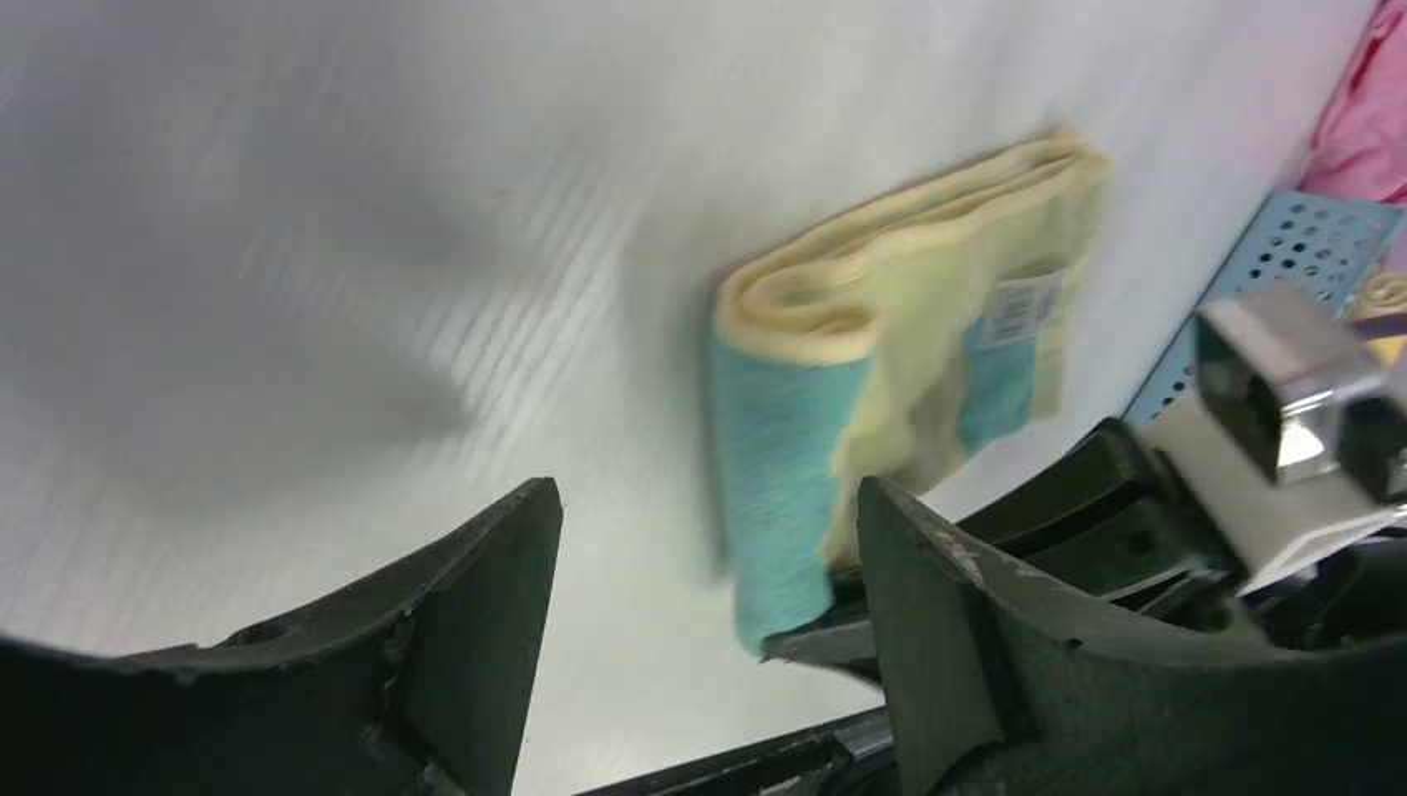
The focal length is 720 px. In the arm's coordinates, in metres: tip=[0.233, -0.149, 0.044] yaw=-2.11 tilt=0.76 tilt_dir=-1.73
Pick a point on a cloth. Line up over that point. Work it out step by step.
Cloth: at (828, 319)
Going straight down, the gripper lands at: (598, 407)
Offset right in the image ~ 0.047 m
Offset up in the image ~ 0.019 m
Image right, in the arm's axes = (cos(yaw), sin(yaw)) = (cos(-2.11), sin(-2.11)) = (-0.513, -0.858)
Image up, in the arm's axes = (-sin(yaw), cos(yaw)) = (0.858, -0.513)
Move = offset right * image right + offset up * image up = 0.047 * (-0.513, -0.858) + 0.019 * (0.858, -0.513) = (-0.008, -0.050) m
Target = tip + move = (0.233, -0.149) + (-0.008, -0.050) = (0.225, -0.199) m
Distance to move = sqrt((-0.008)**2 + (-0.050)**2) = 0.051 m
Lined up before moving (within 0.02 m)? 0.051 >= 0.02, so no
